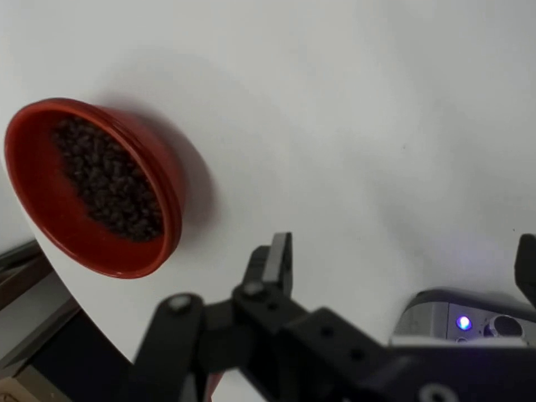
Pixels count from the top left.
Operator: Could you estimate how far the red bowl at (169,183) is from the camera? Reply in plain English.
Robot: Measured from the camera, the red bowl at (169,183) is 0.338 m away.
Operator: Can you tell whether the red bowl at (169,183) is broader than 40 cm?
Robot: no
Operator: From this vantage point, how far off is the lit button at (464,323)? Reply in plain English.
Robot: Relative to the camera, the lit button at (464,323) sits at a depth of 0.320 m.
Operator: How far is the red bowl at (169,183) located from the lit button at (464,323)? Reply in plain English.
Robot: The estimated distance from the lit button at (464,323) to the red bowl at (169,183) is 0.262 m.
